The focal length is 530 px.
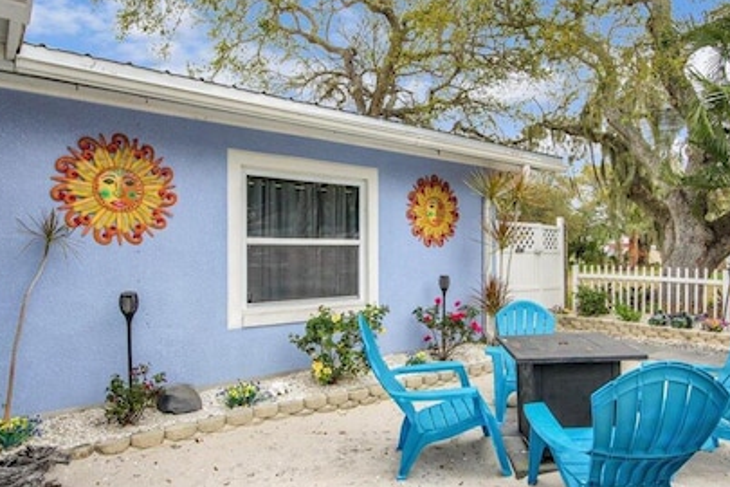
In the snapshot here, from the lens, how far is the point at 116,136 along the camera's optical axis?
181 inches

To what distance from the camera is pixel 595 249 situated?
44.8ft

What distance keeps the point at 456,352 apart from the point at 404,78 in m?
7.44

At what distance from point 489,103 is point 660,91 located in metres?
3.54

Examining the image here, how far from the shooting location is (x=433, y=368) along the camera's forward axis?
4.14 metres

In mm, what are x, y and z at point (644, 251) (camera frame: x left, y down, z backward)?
(-10468, 311, -18893)

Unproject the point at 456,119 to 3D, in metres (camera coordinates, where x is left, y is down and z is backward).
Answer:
(-2.16, -2.85, -12.12)

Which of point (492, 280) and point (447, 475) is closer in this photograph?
point (447, 475)

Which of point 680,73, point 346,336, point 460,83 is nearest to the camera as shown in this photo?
point 346,336

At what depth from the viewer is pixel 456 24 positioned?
10.3 metres

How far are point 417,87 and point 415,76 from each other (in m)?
0.30

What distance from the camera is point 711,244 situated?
36.3ft

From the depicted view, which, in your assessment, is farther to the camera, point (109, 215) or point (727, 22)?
point (727, 22)

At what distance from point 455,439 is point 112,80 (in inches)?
148

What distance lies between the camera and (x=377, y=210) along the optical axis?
621 cm

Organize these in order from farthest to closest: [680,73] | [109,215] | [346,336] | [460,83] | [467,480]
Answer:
1. [460,83]
2. [680,73]
3. [346,336]
4. [109,215]
5. [467,480]

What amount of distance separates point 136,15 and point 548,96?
877 centimetres

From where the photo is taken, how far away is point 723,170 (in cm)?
855

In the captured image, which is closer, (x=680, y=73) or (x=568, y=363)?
(x=568, y=363)

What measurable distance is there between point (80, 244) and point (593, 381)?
13.4 ft

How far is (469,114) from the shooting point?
39.2ft

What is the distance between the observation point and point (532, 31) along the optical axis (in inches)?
432

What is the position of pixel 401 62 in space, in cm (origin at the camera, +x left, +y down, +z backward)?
(-80, -380, -1114)
